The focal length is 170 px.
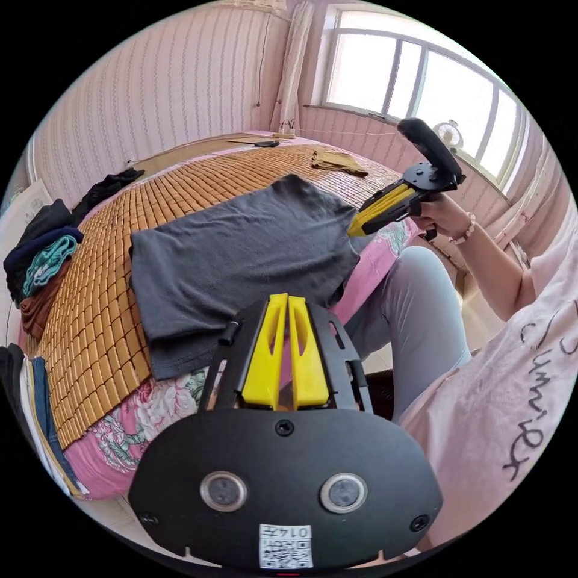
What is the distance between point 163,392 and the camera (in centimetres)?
14.0

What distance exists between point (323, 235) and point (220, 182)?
39.9cm

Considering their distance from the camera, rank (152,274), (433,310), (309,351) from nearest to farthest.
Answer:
(309,351) < (152,274) < (433,310)

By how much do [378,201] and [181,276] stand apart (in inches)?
11.75

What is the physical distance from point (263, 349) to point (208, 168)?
2.430 feet

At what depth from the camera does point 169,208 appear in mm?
344

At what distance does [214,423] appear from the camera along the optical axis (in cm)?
4.3

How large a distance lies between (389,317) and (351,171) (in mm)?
585

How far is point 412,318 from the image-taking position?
305mm

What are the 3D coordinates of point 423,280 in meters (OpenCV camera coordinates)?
(0.279, -0.029, 0.297)

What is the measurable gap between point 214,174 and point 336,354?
2.181 ft

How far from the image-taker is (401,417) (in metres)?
0.260

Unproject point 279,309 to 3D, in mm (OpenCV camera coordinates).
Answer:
(-9, 10, 109)

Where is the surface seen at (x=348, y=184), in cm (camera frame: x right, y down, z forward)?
(19.1, -37.2, 49.0)

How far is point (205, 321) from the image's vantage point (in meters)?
0.188

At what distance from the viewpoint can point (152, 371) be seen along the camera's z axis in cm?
14.4

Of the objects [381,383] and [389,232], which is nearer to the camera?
[389,232]

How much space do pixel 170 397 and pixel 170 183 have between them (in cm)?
67.3

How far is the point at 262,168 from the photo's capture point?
515mm

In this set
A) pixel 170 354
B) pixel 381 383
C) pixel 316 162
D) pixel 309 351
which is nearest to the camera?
pixel 309 351

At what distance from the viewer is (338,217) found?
0.337 m

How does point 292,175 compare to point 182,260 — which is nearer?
point 182,260

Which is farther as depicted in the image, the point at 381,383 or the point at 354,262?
the point at 381,383
